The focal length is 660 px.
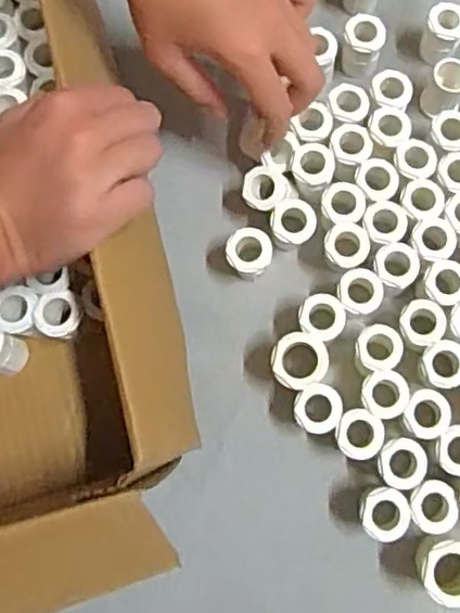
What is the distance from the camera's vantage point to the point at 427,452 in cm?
36.1

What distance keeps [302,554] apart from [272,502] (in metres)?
0.033

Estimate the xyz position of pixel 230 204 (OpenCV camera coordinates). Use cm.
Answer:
(0.2, -6.7, 42.8)

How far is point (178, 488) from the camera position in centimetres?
39.9

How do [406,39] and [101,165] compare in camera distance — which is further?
[406,39]

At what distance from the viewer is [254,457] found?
400 millimetres

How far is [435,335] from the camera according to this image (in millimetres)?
361

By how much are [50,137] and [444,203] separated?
0.216 metres

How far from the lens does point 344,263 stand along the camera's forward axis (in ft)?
1.235

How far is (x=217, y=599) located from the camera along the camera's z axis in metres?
0.393

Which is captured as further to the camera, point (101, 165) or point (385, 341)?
point (385, 341)

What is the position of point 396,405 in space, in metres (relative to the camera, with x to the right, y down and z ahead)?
(0.093, 0.053, 0.360)

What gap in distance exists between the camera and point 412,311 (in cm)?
36.5

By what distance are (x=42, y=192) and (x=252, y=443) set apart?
0.614ft

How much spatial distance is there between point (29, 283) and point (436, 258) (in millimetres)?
228

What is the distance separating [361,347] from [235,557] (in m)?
0.139

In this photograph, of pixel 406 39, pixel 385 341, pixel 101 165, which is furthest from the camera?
pixel 406 39

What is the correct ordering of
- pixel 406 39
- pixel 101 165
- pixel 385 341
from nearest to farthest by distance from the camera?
pixel 101 165
pixel 385 341
pixel 406 39

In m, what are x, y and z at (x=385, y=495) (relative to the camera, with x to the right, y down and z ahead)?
(0.084, 0.099, 0.354)

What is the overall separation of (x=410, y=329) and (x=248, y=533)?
14.9cm

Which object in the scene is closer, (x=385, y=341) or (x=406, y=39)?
(x=385, y=341)

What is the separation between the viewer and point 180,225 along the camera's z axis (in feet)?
1.403

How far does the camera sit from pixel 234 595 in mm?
393
